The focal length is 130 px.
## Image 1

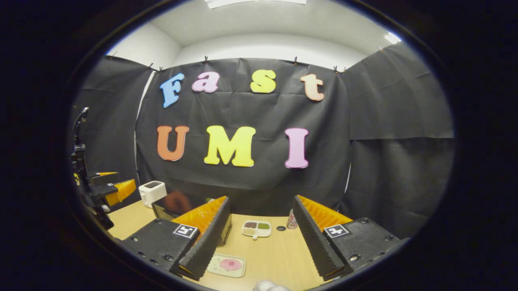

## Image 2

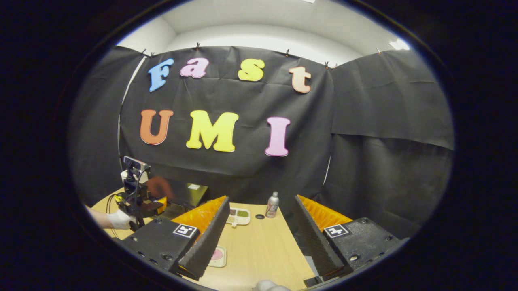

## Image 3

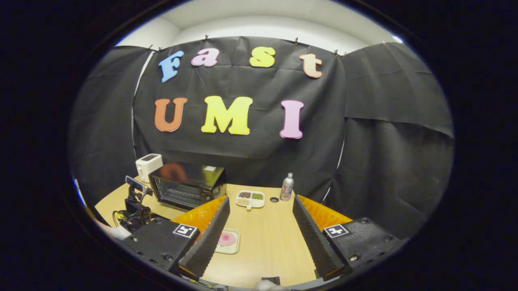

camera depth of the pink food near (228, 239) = 37.3 centimetres
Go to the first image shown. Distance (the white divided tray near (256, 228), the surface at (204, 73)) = 128.9 centimetres
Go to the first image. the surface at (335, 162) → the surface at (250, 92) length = 81.6 centimetres
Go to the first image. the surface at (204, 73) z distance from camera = 80.7 centimetres
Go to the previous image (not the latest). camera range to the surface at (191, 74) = 69.7 centimetres
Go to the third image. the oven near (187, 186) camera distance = 44.7 centimetres
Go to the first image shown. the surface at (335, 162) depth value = 78.5 centimetres
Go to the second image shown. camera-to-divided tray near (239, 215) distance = 62.7 centimetres
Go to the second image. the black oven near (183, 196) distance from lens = 45.2 centimetres
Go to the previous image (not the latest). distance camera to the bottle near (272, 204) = 64.0 centimetres
